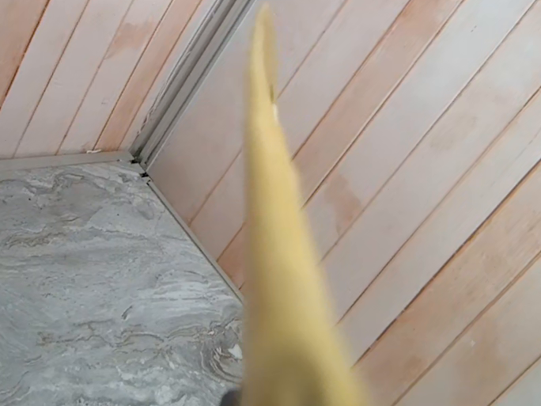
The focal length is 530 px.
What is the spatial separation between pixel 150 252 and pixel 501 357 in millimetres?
449

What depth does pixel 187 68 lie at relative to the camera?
807 mm

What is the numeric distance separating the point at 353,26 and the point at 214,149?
0.276 metres

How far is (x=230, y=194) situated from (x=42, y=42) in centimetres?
34.9

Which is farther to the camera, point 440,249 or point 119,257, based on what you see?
point 440,249

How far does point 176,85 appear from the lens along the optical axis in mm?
819

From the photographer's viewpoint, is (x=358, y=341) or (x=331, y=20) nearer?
(x=331, y=20)

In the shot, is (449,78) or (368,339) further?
(368,339)

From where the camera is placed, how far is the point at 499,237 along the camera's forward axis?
2.225 feet

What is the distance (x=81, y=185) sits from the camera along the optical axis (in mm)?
699

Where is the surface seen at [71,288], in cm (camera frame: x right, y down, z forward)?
(-21.0, 8.0, 57.4)

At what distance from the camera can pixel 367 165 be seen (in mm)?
736

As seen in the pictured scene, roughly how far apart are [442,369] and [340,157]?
283 mm

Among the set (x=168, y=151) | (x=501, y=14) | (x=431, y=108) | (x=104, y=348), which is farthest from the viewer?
(x=168, y=151)

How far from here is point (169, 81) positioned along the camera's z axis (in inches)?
32.29

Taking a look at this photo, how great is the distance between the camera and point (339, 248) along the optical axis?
77.2 centimetres

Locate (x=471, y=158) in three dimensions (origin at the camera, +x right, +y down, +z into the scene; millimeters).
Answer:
(251, -56, 678)

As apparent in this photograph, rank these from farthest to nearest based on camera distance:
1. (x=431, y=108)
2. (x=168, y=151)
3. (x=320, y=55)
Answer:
1. (x=168, y=151)
2. (x=320, y=55)
3. (x=431, y=108)

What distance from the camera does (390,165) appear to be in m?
0.723

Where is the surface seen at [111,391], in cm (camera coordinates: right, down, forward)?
(-14.9, 15.9, 52.6)

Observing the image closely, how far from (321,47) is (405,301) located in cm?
34.2

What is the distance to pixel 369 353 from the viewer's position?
77.3cm

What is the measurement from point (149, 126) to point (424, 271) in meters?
0.462
